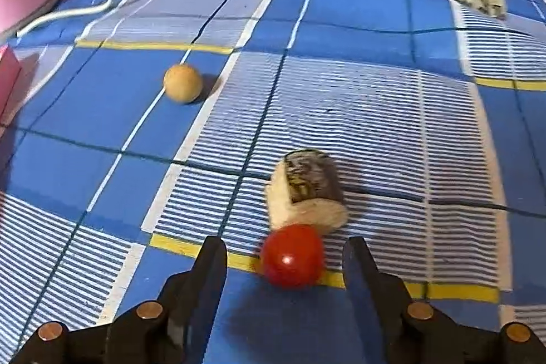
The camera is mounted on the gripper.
Q1. Which is nearer to bumping into the bottom border of the picture: the tan ball or the red cherry tomato seen at (x=291, y=256)?
A1. the red cherry tomato

Q2. Of the statements the red cherry tomato seen at (x=291, y=256) is nearer or the tan ball is nearer, regarding closeness to the lens, which one holds?
A2. the red cherry tomato is nearer

Q3. Tap the tan ball on its side farthest from the red cherry tomato seen at (x=291, y=256). Does it scoot right or left as the camera sees it?
A3. right

Q4. Mirror the photo across its vertical centre line. From the tan ball, which way is the red cherry tomato seen at (x=291, y=256) now, left or right?
A4. left

